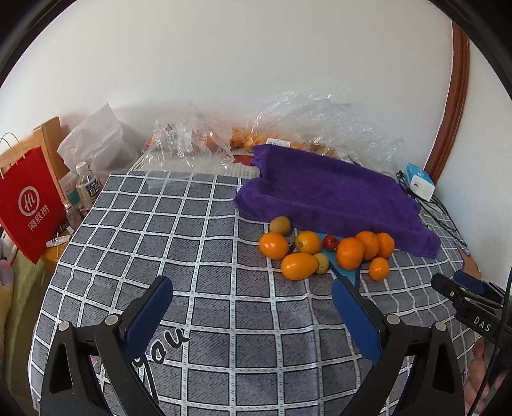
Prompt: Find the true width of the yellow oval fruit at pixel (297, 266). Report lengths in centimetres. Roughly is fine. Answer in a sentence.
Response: In reality, the yellow oval fruit at pixel (297, 266) is 3 cm wide.

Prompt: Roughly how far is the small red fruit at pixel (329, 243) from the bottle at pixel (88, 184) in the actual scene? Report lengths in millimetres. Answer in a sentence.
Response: The actual distance between the small red fruit at pixel (329, 243) and the bottle at pixel (88, 184) is close to 484 mm.

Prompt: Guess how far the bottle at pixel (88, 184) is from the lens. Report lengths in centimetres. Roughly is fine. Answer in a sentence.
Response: From where the picture was taken, the bottle at pixel (88, 184) is about 32 cm away.

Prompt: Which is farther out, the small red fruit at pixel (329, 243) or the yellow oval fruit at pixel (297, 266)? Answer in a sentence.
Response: Between the small red fruit at pixel (329, 243) and the yellow oval fruit at pixel (297, 266), the greater distance from the camera belongs to the small red fruit.

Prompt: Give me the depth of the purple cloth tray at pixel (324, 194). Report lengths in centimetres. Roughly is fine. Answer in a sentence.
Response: The z-distance from the camera to the purple cloth tray at pixel (324, 194) is 34 cm.

